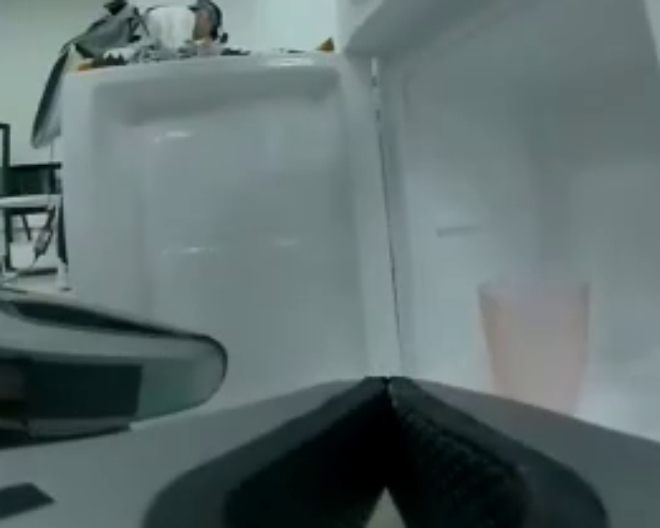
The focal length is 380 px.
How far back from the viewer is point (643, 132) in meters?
0.247

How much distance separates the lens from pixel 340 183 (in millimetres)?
361

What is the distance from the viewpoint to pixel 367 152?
1.115ft

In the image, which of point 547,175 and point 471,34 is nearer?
point 471,34

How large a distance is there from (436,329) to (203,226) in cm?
24.7

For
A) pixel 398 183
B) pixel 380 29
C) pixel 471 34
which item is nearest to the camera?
pixel 471 34

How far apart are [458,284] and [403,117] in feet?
0.558

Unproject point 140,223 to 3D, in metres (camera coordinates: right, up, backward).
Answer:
(-0.191, 0.035, -0.374)

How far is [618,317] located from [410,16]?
0.339 m

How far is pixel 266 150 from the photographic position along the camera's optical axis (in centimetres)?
36.8

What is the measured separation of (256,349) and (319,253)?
0.119 m

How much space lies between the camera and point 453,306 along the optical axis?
1.184 ft

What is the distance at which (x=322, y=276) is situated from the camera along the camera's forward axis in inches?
14.96

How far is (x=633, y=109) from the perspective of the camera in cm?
24.8

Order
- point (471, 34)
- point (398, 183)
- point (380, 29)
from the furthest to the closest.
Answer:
1. point (398, 183)
2. point (380, 29)
3. point (471, 34)

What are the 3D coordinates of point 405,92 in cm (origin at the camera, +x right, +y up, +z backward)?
(6.7, 15.7, -32.0)

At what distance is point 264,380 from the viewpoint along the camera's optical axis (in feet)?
1.316

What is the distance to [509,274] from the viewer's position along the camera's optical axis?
0.381 metres

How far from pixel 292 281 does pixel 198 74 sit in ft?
0.709

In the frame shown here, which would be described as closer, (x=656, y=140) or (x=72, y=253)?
(x=656, y=140)

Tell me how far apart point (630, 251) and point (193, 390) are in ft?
1.173

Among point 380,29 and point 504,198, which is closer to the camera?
point 380,29

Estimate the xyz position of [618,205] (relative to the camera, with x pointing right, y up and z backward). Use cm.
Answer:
(26.5, 4.5, -28.9)
